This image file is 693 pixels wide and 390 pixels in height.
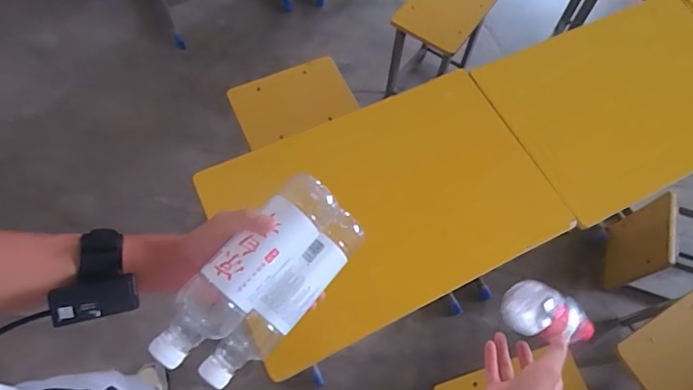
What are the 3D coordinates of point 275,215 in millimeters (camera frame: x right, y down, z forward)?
(-69, 19, 466)

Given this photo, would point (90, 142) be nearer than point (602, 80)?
No

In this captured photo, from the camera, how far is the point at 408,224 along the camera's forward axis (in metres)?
0.938

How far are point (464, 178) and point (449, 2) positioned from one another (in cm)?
84.4

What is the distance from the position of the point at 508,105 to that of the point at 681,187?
130.9 cm

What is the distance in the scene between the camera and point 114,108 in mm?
1862

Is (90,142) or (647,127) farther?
(90,142)

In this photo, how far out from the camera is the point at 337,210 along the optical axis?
508 millimetres

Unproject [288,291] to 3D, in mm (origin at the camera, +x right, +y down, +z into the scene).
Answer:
(-59, 99, 492)

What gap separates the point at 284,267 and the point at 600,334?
1.365m

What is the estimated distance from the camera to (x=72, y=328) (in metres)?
1.517

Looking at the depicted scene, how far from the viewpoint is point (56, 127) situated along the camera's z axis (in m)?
1.774

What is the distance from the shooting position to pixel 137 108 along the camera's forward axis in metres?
1.866

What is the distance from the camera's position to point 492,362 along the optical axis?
0.600 m

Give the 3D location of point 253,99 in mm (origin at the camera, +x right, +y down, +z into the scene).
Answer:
(-271, -283, 1392)

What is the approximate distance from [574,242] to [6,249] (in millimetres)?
1543

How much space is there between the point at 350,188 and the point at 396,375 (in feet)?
2.401

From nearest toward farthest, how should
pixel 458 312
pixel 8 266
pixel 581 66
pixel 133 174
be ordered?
pixel 8 266, pixel 581 66, pixel 458 312, pixel 133 174

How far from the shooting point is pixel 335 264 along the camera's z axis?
0.521 meters

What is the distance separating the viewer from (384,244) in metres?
0.939

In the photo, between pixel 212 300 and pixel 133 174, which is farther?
pixel 133 174

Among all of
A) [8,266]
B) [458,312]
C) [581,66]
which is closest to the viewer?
[8,266]

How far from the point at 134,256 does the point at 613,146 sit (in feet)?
2.755
